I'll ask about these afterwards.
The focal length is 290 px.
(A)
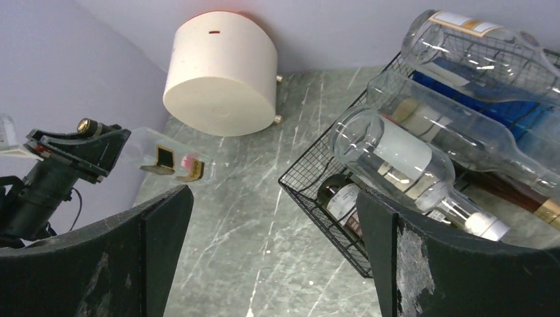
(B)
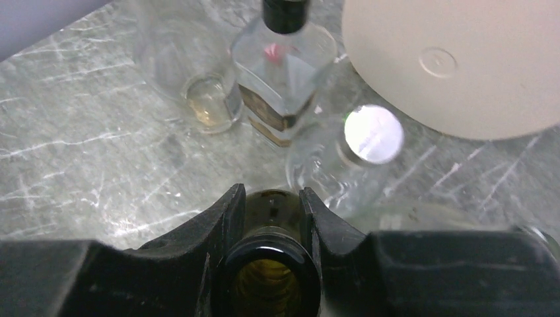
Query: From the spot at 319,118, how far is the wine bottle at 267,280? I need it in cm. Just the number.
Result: 33.1
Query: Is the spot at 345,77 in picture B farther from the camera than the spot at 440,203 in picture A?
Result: yep
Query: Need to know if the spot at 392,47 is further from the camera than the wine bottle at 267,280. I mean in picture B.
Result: yep
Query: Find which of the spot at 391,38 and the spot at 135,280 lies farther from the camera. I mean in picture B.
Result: spot at 391,38
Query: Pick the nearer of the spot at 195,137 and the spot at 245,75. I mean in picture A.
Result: spot at 245,75
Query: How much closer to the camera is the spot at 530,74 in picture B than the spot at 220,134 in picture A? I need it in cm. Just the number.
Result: 50.2
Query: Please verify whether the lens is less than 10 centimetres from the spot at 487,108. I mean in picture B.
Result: nope
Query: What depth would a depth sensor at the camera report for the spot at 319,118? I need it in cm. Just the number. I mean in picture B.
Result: 40.2
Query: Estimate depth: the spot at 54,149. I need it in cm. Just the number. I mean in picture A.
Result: 40.0
